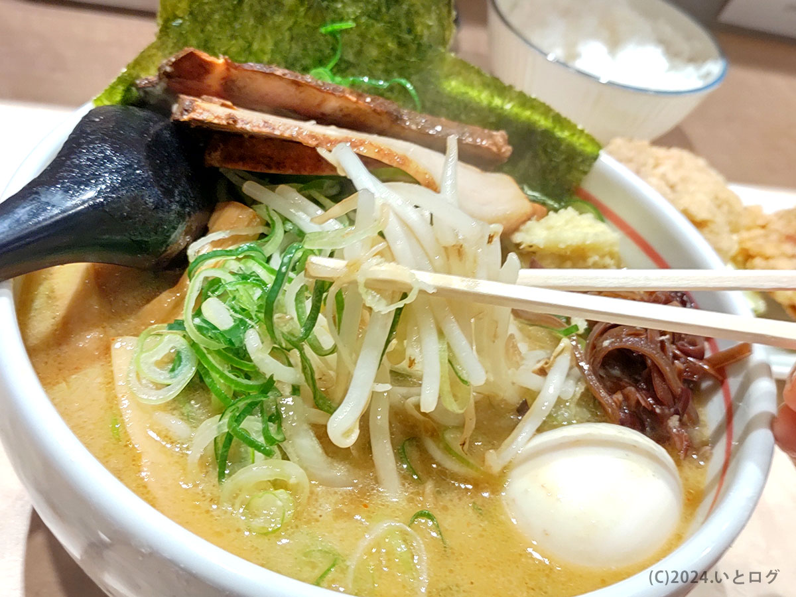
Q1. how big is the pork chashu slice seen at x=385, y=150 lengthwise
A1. ~11.5 centimetres.

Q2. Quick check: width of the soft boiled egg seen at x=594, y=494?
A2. ~4.7 centimetres.

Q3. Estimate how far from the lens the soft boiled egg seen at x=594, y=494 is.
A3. ~23.4 centimetres.

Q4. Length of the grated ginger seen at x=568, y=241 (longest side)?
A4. ~3.5 centimetres.

